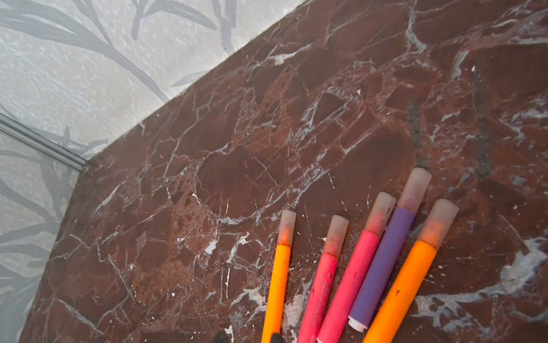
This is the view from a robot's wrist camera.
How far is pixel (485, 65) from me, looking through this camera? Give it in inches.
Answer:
10.9 in
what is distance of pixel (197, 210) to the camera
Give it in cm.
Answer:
39.6 cm
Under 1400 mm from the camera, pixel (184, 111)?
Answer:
Yes
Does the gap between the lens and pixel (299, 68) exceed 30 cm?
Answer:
Yes
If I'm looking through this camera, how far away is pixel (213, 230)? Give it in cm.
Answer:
35.9 cm
